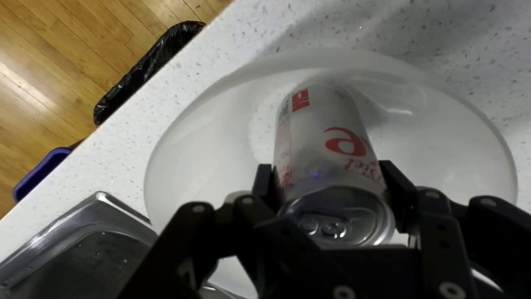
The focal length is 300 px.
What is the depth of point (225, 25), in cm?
19.7
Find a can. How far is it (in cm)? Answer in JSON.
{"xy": [329, 180], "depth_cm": 12.6}
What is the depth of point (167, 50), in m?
0.633
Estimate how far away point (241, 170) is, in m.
0.258
